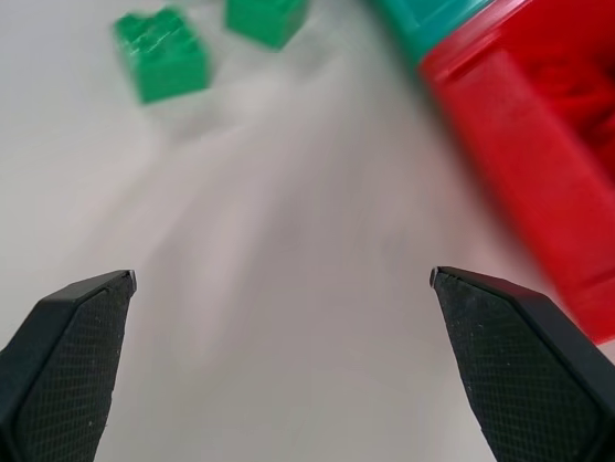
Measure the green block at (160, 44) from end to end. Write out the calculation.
Real span ≈ 3.3 cm
Endpoints: (151, 16), (177, 94)
Apparent span = √((177 - 151)² + (94 - 16)²) = 82 px
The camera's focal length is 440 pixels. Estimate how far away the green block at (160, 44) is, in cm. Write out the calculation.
Distance = focal length × real span / apparent span = 440 × 3.3 / 82 = 17.7 cm
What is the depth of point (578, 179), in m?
0.140
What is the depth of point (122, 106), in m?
0.192
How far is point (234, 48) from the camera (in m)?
0.218
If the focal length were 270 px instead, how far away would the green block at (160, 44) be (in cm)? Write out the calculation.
Distance = focal length × real span / apparent span = 270 × 3.3 / 82 = 10.9 cm
